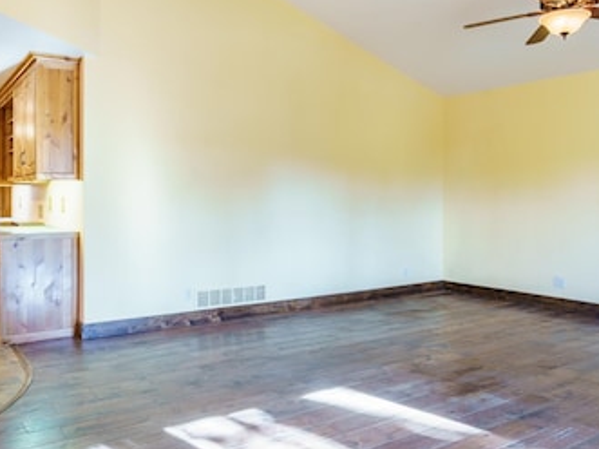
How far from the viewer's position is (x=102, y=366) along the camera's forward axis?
4.07m

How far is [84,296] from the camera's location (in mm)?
4764

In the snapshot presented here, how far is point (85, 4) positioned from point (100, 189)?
1565mm

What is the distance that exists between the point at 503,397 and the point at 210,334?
249 centimetres

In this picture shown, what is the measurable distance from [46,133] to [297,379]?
2910 millimetres

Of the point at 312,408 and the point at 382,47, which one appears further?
the point at 382,47

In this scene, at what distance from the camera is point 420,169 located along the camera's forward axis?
23.6 ft

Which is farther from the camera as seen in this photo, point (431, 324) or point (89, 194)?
point (431, 324)

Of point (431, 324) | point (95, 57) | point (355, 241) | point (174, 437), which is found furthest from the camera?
point (355, 241)

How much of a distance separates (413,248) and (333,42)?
277 centimetres

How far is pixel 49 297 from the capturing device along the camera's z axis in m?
4.71

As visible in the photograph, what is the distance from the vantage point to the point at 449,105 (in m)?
7.34

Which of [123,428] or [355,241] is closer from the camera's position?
[123,428]

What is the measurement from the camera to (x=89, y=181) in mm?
4702

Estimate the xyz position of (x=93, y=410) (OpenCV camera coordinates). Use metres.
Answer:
(-1.21, 1.07, 3.30)

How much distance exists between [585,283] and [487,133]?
206 centimetres

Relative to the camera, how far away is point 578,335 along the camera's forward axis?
5206mm

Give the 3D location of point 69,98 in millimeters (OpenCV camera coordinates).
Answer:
(-2024, -1113, 4710)

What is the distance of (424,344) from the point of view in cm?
482

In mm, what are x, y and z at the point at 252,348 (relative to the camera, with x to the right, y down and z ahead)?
(-391, 991, 4602)

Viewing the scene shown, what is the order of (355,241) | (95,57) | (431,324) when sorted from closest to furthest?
(95,57), (431,324), (355,241)

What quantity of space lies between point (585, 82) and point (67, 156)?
535 centimetres

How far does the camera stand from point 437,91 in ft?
23.6
